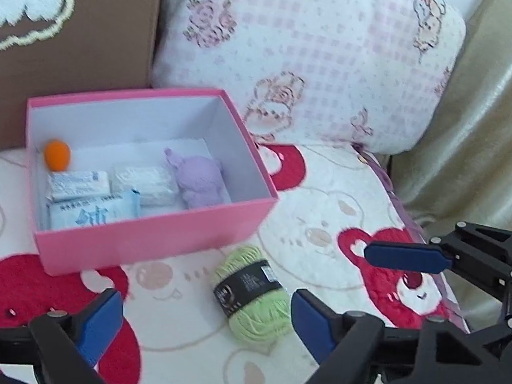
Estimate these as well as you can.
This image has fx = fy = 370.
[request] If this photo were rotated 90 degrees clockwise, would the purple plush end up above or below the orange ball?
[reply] Below.
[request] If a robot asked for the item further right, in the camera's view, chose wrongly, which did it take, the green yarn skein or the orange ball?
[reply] The orange ball.
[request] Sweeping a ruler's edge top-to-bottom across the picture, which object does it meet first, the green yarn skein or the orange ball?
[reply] The orange ball.
